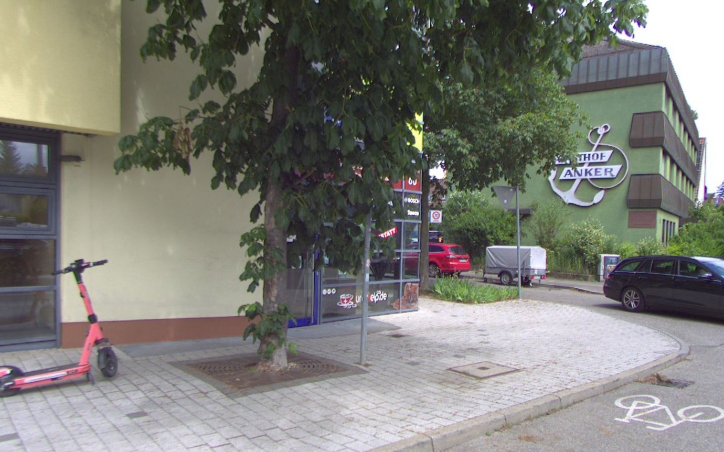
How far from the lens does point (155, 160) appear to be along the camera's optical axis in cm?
631

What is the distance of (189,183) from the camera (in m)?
7.97

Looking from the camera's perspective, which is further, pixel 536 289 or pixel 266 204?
pixel 536 289

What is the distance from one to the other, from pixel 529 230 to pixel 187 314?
928 inches

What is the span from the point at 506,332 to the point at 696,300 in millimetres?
5667

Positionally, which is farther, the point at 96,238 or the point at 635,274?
the point at 635,274

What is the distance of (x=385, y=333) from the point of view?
9.34 meters

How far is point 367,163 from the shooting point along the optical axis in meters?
5.59

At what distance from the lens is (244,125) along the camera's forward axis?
573 centimetres

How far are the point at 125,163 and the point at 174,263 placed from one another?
2.07m

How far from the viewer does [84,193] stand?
23.1 ft

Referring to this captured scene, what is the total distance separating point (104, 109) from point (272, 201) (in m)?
2.37

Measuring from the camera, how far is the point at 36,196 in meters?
6.77

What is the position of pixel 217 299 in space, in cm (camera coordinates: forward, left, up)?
(824, 230, -112)

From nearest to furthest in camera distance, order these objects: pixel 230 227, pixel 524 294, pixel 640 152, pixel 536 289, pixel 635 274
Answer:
pixel 230 227, pixel 635 274, pixel 524 294, pixel 536 289, pixel 640 152

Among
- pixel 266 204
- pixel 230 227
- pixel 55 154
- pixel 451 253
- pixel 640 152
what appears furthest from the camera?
pixel 640 152

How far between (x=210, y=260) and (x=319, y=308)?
4289 millimetres

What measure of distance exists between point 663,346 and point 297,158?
21.7 ft

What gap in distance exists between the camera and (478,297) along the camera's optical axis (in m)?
13.8

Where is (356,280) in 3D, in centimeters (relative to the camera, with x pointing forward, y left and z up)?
(1223, 13, -125)

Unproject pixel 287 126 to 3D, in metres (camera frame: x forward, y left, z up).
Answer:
(5.53, 0.78, 1.00)

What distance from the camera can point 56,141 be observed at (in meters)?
6.88
